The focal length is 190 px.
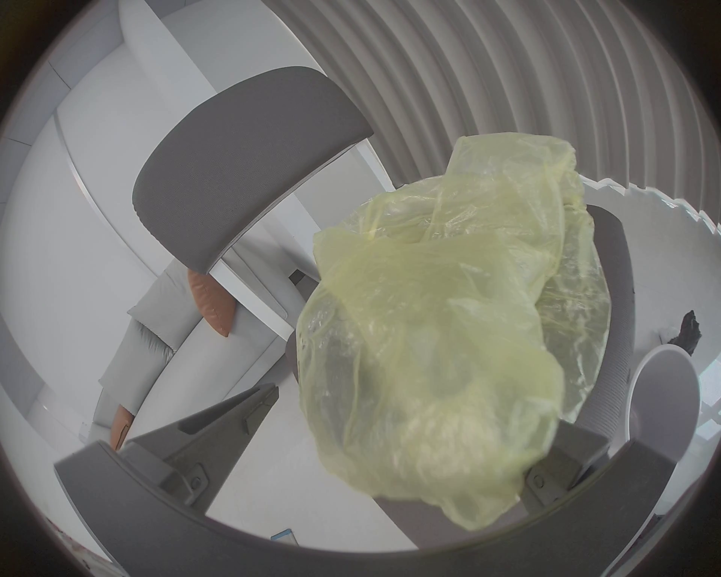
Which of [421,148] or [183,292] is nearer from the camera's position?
[183,292]

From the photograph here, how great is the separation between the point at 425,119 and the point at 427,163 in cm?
38.4

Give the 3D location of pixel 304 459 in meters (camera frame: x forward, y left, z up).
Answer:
(0.548, 0.202, -0.613)

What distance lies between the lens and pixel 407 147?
1.390m

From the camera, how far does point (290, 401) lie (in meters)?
0.774

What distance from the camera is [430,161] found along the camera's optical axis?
136.0 cm

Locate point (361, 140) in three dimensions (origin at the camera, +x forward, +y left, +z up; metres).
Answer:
(0.305, -0.002, 0.276)

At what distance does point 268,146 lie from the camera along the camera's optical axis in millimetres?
232

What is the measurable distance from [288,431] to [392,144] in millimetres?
2102

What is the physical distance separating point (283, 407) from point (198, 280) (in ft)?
2.104

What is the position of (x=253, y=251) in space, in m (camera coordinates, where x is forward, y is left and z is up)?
(0.661, 0.398, 0.141)

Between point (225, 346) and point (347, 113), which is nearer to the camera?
point (347, 113)

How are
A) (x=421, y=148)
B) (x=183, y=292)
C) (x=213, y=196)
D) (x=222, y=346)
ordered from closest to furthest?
(x=213, y=196), (x=222, y=346), (x=183, y=292), (x=421, y=148)

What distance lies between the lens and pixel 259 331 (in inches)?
27.95

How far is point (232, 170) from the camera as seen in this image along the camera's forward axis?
21.8 cm

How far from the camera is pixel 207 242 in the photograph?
0.224 m

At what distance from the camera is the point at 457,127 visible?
991mm

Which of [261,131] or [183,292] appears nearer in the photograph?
[261,131]

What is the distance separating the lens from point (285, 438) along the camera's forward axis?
647mm

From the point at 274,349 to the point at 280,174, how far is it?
73.2 cm

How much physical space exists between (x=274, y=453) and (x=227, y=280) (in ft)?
2.574

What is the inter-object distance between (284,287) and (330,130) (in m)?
0.590

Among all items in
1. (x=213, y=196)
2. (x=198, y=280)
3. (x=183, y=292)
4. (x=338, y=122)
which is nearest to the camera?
(x=213, y=196)
